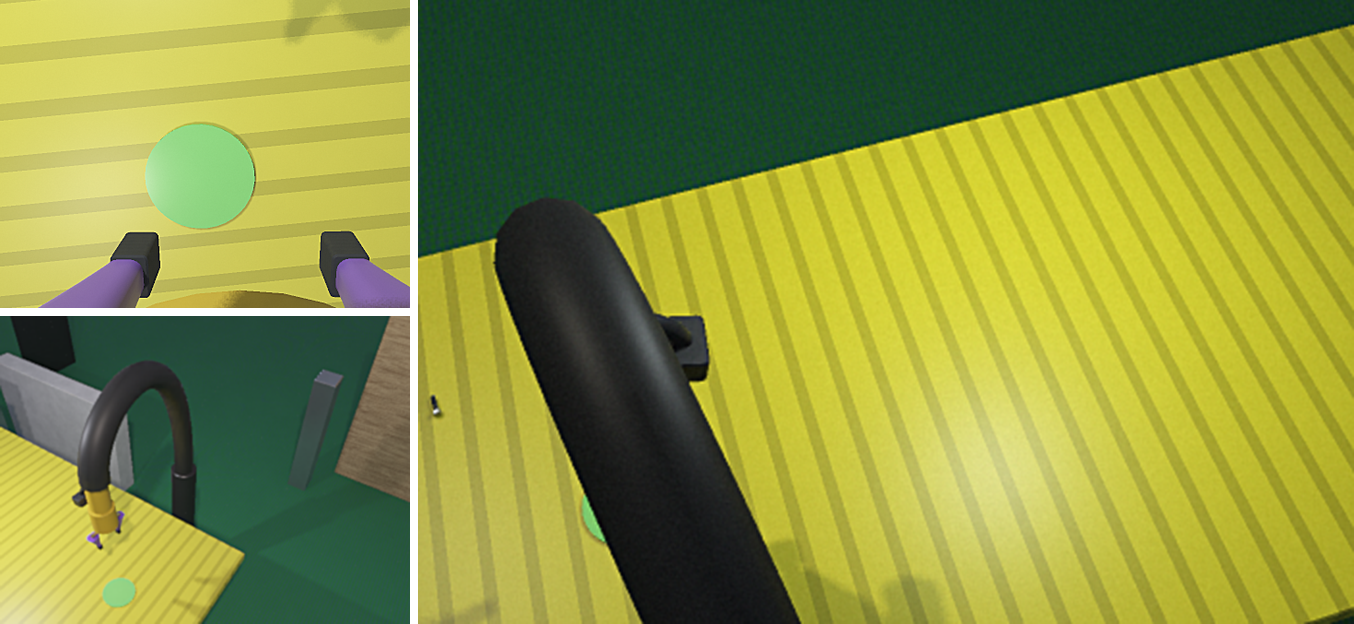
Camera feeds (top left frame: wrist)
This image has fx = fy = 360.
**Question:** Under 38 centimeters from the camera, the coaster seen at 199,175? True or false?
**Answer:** True.

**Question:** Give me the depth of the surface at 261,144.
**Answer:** 27.4 centimeters.

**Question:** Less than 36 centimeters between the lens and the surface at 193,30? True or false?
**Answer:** True.

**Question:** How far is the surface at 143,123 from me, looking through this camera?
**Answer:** 27.6 centimeters.

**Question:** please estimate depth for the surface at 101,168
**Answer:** 28.7 centimeters.

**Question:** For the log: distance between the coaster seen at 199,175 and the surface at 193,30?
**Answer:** 10.8 centimeters.

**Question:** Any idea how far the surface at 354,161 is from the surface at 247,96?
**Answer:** 9.9 centimeters.

